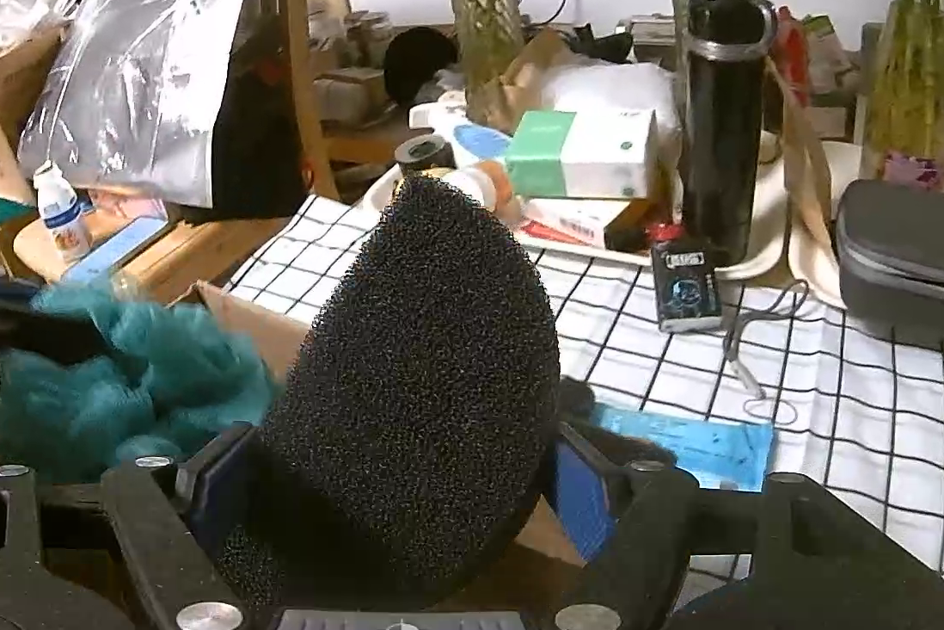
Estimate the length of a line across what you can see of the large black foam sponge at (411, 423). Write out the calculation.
Actual size ≈ 5.5 cm
Opposite edges: (293, 362), (540, 491)
Size in the image = √((540 - 293)² + (491 - 362)²) = 279 px
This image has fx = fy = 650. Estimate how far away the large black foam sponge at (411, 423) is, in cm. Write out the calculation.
Depth = focal length · actual size / size in the image = 650 · 5.5 / 279 = 12.8 cm
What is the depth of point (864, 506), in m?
0.304
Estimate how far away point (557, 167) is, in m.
0.562
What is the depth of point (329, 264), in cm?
63.2
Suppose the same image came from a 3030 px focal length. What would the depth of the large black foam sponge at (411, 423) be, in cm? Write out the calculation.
Depth = focal length · actual size / size in the image = 3030 · 5.5 / 279 = 59.7 cm
